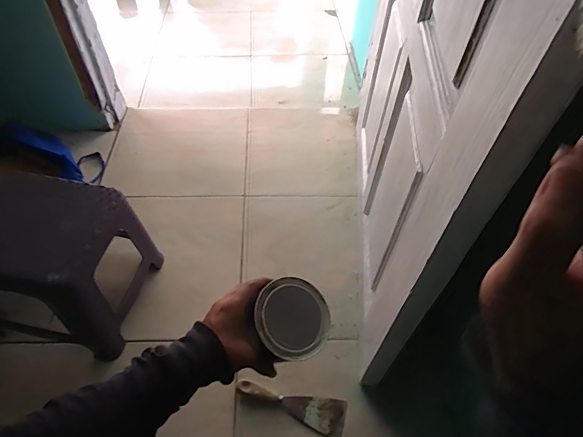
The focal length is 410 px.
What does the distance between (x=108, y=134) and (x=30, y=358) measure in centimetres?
69.8

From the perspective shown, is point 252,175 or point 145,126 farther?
point 145,126

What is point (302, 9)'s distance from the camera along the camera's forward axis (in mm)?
2399

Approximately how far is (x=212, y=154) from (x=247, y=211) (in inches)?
10.26

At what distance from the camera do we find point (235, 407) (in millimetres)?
774

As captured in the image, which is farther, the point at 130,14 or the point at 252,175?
the point at 130,14

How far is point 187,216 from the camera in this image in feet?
3.437

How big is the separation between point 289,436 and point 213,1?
85.46 inches

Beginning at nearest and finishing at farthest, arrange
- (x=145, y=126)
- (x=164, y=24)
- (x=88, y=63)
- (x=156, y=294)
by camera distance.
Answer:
(x=156, y=294)
(x=88, y=63)
(x=145, y=126)
(x=164, y=24)

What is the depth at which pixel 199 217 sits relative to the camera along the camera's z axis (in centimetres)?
104.2

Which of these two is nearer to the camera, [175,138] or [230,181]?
[230,181]

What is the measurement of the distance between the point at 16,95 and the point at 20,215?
2.259 ft

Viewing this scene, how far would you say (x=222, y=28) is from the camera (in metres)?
1.905

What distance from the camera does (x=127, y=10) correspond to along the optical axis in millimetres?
2198

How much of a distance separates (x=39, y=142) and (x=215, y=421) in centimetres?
97.0

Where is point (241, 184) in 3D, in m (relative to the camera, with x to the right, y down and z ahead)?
(-0.140, -0.094, 1.128)

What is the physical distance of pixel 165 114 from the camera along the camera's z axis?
1345 mm

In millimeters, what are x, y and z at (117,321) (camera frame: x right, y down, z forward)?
(-346, 206, 801)

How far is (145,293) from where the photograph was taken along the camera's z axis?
0.915 meters

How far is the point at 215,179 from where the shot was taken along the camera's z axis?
1137mm

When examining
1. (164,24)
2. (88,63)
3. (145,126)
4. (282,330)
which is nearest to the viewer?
(282,330)

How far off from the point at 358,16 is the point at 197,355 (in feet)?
5.220

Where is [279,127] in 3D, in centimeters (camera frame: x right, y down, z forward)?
(-3.8, -28.5, 128.2)
